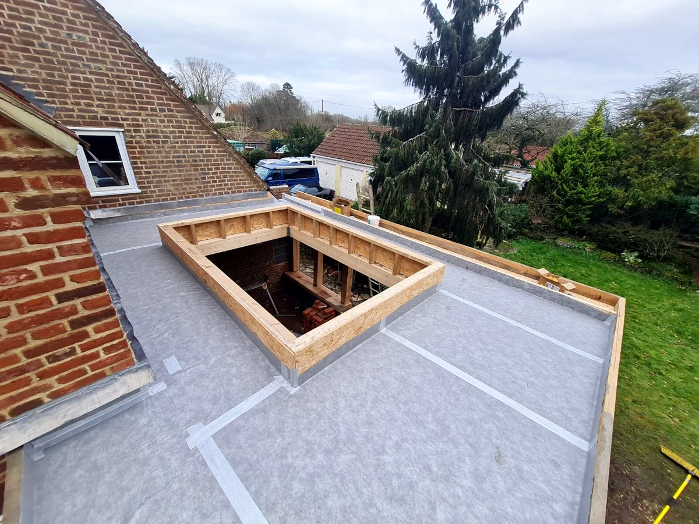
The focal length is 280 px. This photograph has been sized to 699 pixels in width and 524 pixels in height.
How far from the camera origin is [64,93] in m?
5.40

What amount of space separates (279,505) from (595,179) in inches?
709

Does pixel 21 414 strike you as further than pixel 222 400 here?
No

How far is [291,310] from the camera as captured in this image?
9.48m

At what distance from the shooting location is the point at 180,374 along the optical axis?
2.78 m

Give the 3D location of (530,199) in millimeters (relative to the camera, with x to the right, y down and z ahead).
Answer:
(10179, -3513, 15562)

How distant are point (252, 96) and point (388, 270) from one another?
50.3m

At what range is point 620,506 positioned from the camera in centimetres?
404

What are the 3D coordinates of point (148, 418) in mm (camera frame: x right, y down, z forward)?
(-1703, 1324, 2348)

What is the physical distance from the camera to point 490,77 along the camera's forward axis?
27.2ft

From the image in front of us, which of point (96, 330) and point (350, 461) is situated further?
point (350, 461)

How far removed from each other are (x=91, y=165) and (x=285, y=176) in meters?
11.6

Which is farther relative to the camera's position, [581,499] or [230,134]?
[230,134]

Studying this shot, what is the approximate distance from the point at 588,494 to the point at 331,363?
90.7 inches

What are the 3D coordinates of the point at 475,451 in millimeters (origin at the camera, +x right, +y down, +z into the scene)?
(1073, 1614, 2361)

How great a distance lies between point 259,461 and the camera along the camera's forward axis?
7.03 ft

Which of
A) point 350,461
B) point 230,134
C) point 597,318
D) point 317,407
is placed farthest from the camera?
point 230,134

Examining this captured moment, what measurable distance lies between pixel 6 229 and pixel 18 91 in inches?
37.7

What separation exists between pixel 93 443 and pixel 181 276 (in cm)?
271

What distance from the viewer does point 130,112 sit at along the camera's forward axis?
6.17m

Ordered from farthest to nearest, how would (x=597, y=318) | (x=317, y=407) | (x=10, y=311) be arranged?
(x=597, y=318) > (x=317, y=407) > (x=10, y=311)

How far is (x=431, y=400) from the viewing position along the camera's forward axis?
9.08ft

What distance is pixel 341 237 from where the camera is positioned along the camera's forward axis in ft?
21.4
